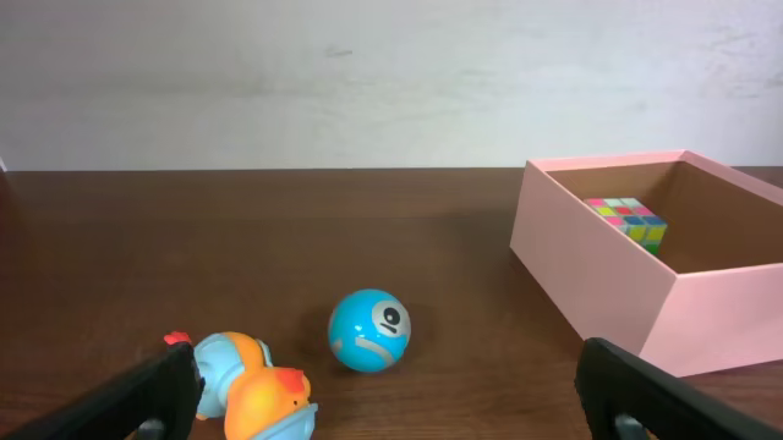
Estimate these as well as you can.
Q1. how much do we shift the wrist sideways to center the fingers on the multicoloured cube
[cm]
A1. right by 22.7 cm

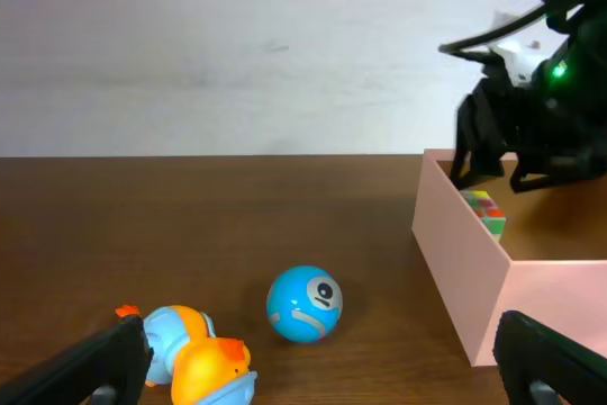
Q2. how much do we shift the wrist sideways to center the fingers on the multicoloured cube
[cm]
A2. right by 16.1 cm

